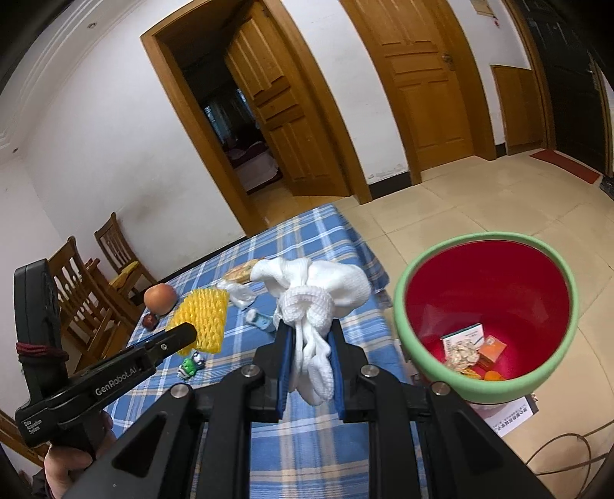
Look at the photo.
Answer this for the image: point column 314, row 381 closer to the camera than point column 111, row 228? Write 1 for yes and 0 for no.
1
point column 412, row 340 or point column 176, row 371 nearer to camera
The closer one is point column 412, row 340.
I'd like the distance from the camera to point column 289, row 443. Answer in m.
I'd estimate 0.167 m.
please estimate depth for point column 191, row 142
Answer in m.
Around 1.306 m.
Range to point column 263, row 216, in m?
It's roughly 2.400 m from the lens.
